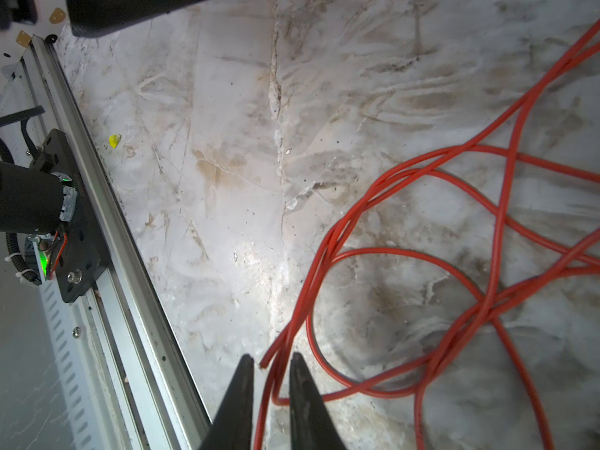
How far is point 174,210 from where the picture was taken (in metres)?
0.21

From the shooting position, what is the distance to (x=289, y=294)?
167mm

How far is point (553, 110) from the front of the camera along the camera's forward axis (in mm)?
137

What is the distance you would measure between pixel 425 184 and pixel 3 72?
629 mm

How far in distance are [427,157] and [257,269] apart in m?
0.12

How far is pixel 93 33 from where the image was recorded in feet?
0.38

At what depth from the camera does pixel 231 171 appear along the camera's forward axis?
0.19 metres

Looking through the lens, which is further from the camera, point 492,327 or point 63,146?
point 63,146

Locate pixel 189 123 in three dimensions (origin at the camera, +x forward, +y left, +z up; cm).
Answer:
(21.6, 10.0, 8.5)

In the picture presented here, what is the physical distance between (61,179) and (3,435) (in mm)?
281

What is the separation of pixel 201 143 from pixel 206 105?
0.03 m

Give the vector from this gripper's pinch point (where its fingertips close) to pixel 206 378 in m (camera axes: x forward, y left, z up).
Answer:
(0.085, 0.056, -0.056)

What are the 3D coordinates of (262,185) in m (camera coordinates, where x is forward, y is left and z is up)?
(0.184, 0.029, 0.027)

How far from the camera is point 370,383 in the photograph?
0.15 meters

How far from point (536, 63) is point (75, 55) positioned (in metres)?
0.47

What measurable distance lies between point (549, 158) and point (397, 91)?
0.260 ft

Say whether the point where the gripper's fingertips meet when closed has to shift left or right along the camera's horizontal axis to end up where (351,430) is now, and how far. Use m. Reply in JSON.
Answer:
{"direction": "right", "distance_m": 0.040}

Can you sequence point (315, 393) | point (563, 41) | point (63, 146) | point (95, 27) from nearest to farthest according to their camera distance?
1. point (315, 393)
2. point (95, 27)
3. point (563, 41)
4. point (63, 146)

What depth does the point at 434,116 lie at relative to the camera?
15.3 centimetres

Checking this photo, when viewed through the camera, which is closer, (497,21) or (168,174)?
(497,21)

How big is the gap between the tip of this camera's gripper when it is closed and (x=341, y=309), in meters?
0.07

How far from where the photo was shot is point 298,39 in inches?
7.43

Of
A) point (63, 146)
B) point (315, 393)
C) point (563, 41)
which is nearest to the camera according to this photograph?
point (315, 393)

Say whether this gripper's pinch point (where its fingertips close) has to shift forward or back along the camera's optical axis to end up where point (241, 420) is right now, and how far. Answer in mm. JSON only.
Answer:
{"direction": "back", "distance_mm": 30}

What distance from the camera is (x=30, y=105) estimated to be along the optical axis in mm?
327

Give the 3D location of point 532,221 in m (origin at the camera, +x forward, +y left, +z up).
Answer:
(0.134, -0.108, 0.002)

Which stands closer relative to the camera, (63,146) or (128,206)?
(128,206)
